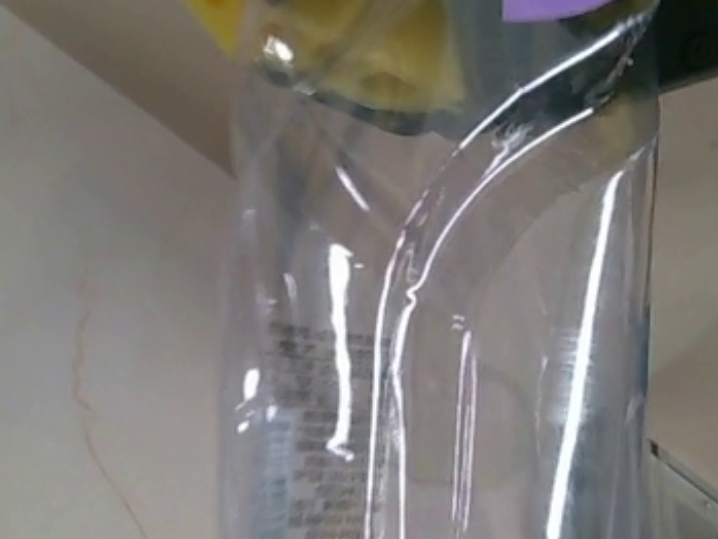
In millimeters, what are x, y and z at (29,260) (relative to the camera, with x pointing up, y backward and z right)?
(4, -435, -175)

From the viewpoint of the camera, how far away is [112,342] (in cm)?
42.6

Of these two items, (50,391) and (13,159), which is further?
(13,159)

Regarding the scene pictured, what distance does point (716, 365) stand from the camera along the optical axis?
664mm

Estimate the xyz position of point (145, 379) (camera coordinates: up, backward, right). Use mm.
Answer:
(-58, -419, -111)

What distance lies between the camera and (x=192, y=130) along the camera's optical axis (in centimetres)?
69.5

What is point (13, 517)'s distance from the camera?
322 mm

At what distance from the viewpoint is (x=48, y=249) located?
1.477 ft

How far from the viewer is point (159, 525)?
0.357m

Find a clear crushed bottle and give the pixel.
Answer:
(433, 480)

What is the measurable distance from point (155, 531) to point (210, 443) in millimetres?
66

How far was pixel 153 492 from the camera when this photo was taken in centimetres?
36.9

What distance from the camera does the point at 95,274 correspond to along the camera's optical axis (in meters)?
0.456

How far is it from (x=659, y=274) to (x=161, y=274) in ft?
0.926

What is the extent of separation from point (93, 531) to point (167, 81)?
0.438 metres

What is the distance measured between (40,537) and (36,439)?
0.165ft
